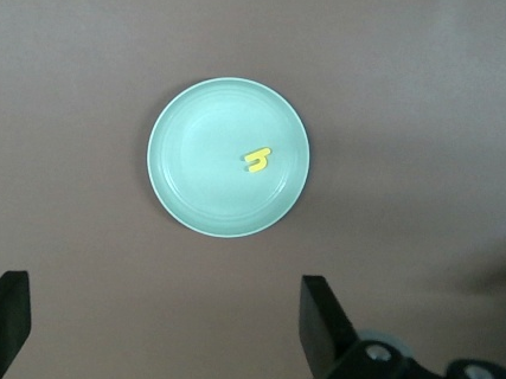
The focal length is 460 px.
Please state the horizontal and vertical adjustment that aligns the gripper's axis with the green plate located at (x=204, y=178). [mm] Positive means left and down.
[-21, 45]

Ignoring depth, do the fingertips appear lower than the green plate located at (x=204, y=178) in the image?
yes

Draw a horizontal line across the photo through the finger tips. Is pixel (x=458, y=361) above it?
no

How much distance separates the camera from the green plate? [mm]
589

